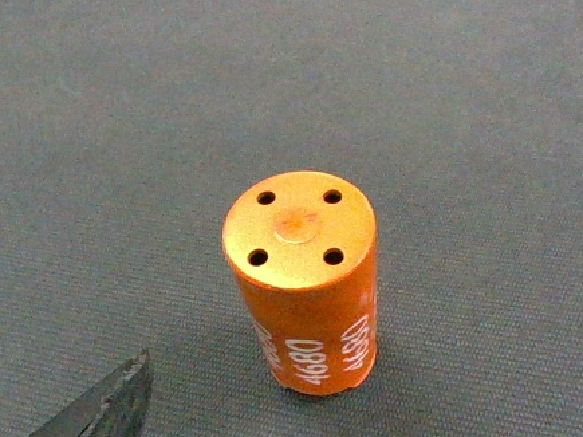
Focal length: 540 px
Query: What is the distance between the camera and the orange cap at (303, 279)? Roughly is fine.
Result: Approx. 0.15 metres
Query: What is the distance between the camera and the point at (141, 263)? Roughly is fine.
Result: Approx. 0.26 metres
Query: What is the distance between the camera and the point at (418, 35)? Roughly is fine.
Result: Approx. 0.38 metres
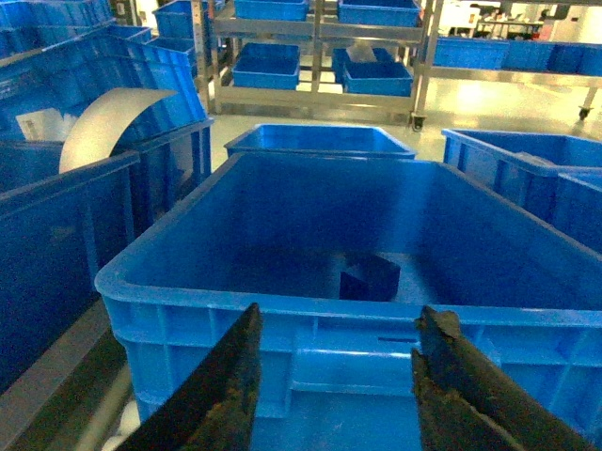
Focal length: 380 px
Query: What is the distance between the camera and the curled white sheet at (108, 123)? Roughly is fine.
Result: Approx. 0.51 metres
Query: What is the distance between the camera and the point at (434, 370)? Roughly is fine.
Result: Approx. 0.08 metres
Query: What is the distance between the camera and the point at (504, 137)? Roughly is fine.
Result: Approx. 0.99 metres
